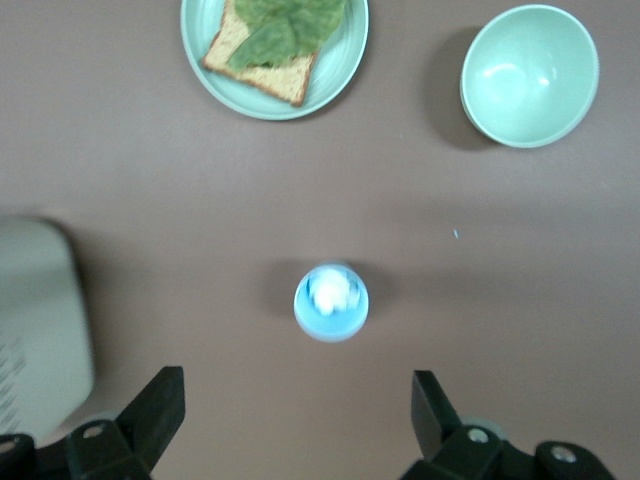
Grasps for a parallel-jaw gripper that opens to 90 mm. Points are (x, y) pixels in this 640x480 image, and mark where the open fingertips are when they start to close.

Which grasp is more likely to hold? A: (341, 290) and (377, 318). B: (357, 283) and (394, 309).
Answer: A

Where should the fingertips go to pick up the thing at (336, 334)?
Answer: [[291, 301], [369, 307]]

